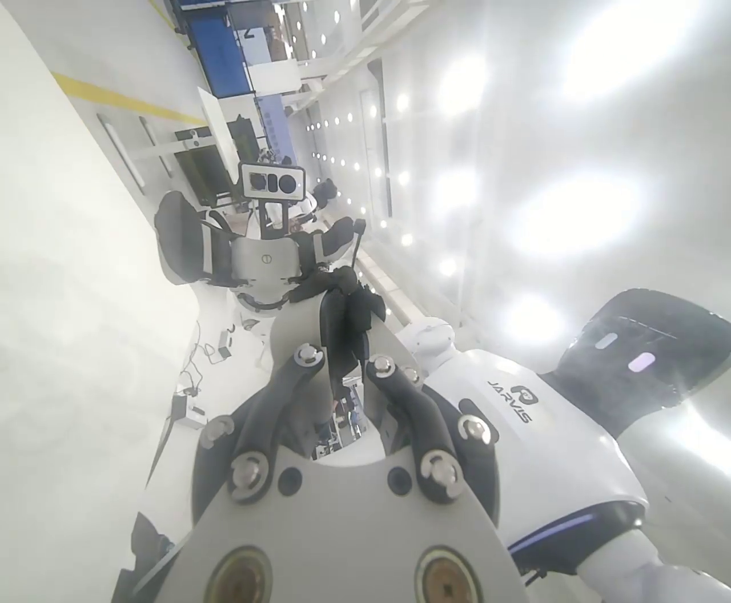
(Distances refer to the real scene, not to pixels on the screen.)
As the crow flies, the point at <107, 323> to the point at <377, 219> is 720 cm.
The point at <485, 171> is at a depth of 436 cm.
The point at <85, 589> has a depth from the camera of 25 cm.
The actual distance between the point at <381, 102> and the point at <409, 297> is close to 455 cm.
